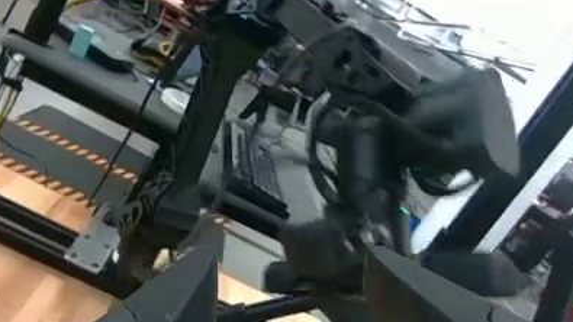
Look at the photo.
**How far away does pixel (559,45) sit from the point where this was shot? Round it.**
Around 449 centimetres

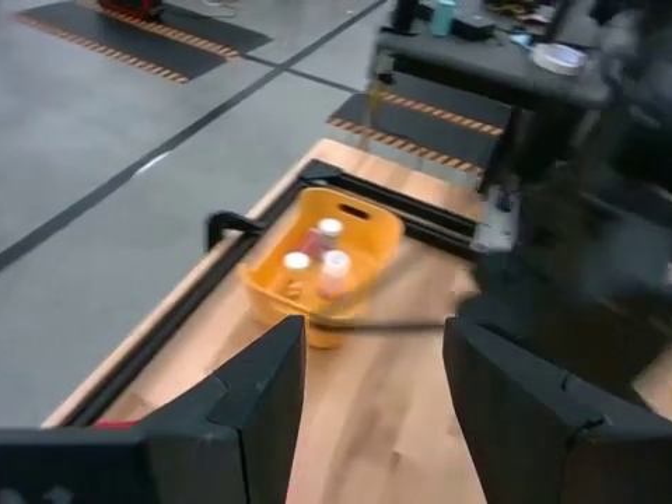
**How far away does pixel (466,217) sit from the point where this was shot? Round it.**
Around 72 centimetres

